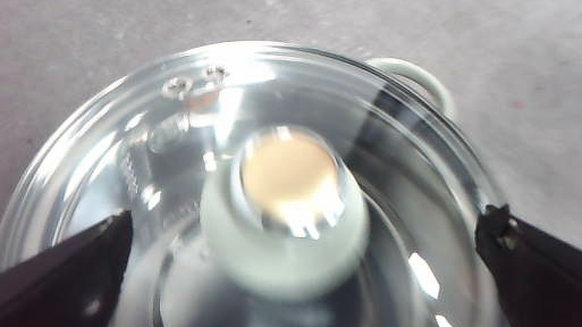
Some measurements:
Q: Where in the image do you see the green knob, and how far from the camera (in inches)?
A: (283, 211), 8 inches
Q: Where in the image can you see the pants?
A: pants not found
